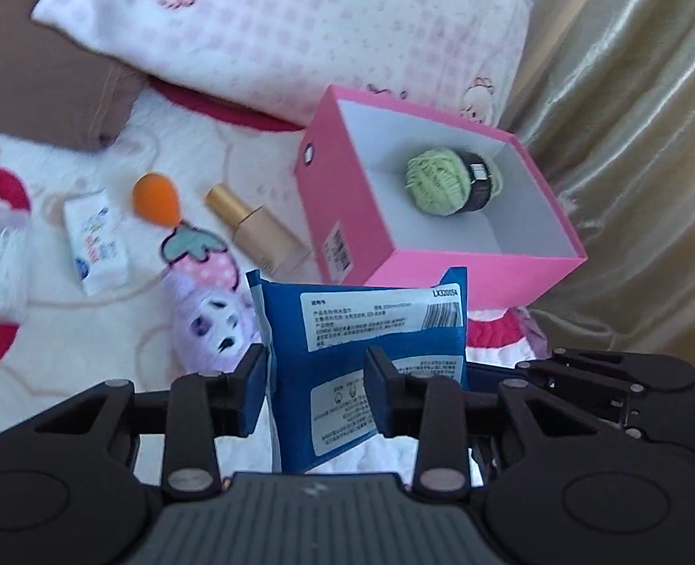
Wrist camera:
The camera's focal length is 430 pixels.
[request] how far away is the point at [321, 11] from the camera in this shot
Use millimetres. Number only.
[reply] 413
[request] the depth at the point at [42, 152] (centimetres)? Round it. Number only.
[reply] 32
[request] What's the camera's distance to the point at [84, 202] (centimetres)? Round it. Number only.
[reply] 31
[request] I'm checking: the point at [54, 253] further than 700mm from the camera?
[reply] No
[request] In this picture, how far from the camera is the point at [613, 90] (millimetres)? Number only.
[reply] 633
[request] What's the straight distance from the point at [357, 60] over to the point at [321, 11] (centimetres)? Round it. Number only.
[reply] 8
